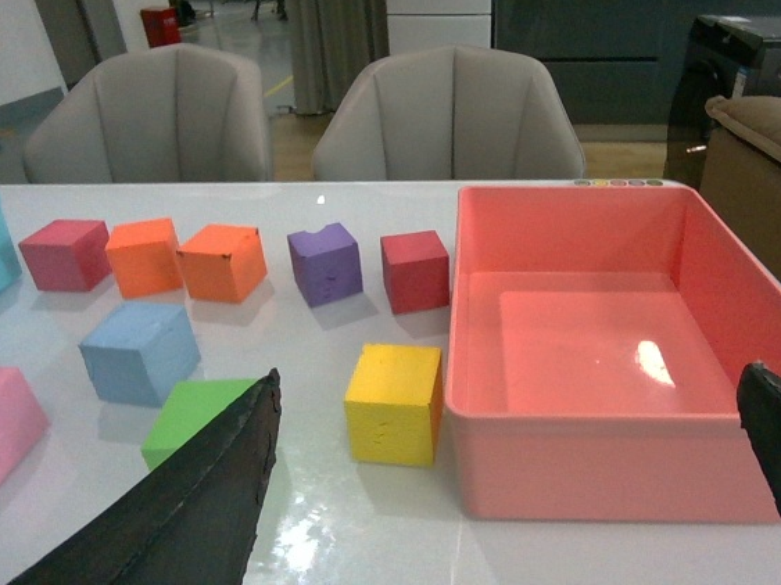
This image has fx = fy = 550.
Prompt: What's the straight-line gap from fingertip to the blue block @ (140, 350), in cm?
Response: 40.6 cm

Prompt: The yellow cube sits on which side of the fingers, left or right?
Response: Left

